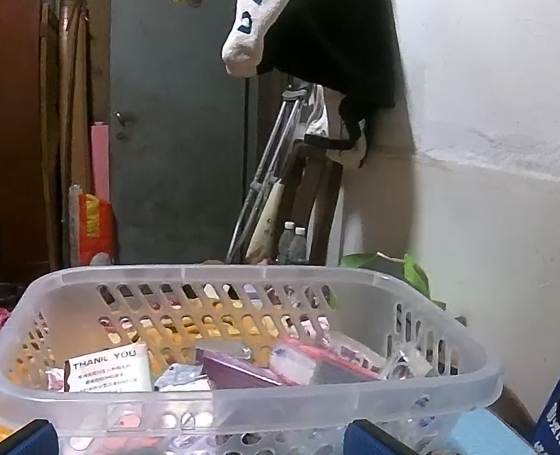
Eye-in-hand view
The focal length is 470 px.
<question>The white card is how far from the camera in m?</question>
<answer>~0.239 m.</answer>
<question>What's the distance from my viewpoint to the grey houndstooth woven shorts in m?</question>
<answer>I can't spot any grey houndstooth woven shorts.</answer>
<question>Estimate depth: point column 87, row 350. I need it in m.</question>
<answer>~0.339 m.</answer>
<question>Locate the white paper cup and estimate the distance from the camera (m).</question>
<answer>This photo doesn't show any white paper cup.</answer>
